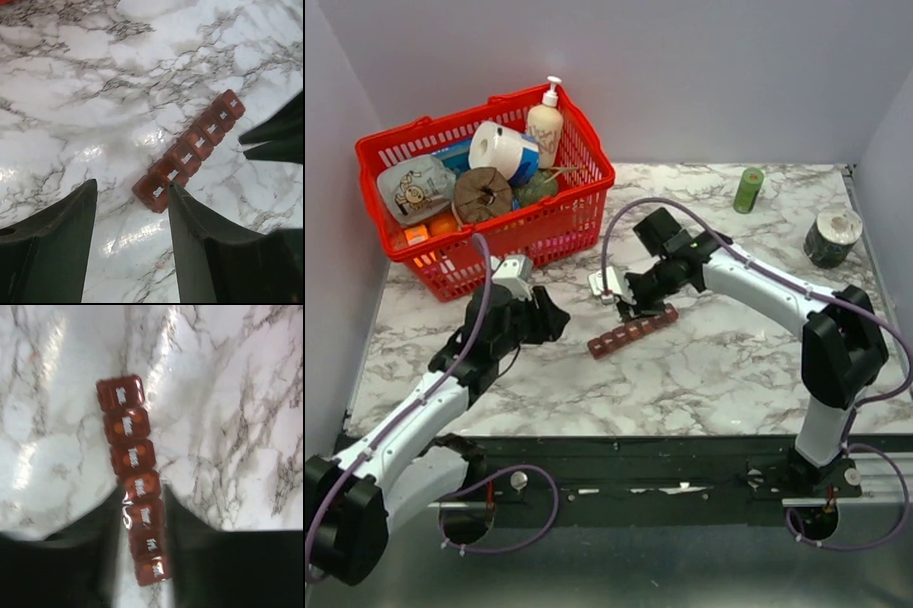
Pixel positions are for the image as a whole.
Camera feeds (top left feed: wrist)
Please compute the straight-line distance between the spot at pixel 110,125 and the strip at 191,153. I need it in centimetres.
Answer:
Going straight from the spot at pixel 110,125 to the strip at 191,153 covers 10.0 centimetres.
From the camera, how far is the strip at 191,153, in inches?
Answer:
The camera is separated from the strip at 191,153 by 11.6 inches.
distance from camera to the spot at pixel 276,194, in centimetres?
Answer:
The estimated depth of the spot at pixel 276,194 from the camera is 38.8 centimetres.
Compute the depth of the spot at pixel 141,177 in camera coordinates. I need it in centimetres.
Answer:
The camera is separated from the spot at pixel 141,177 by 28.4 centimetres.
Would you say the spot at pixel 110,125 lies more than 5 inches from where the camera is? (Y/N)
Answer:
Y
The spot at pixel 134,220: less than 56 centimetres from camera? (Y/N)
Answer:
Y
